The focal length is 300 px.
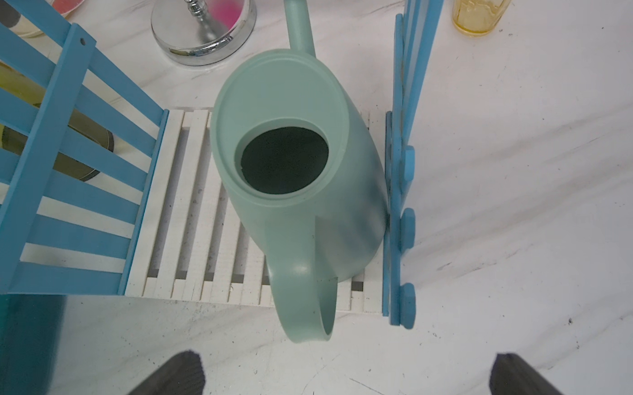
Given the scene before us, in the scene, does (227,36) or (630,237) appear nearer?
(630,237)

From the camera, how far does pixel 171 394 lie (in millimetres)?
84

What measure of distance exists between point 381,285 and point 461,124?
8.08 inches

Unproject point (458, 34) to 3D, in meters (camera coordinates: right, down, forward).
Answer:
(0.192, -0.205, 0.388)

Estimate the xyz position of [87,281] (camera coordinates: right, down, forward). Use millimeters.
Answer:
(-212, 74, 312)

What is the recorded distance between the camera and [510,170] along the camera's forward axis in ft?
1.067

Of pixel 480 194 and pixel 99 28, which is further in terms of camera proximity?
pixel 99 28

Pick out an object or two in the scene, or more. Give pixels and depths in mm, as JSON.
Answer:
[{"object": "mint can", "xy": [296, 79], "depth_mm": 176}]

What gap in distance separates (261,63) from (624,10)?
1.625 ft

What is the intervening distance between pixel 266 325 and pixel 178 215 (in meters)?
0.154

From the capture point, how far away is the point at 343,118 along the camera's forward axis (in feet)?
0.548

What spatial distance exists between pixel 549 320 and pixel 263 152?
0.310 m

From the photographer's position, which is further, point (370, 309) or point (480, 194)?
point (480, 194)

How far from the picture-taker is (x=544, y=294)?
285mm

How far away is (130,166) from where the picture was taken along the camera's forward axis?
35.7 centimetres

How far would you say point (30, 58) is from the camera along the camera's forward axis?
0.257m

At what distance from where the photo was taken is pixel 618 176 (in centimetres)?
30.1

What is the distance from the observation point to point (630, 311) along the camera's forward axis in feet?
0.872
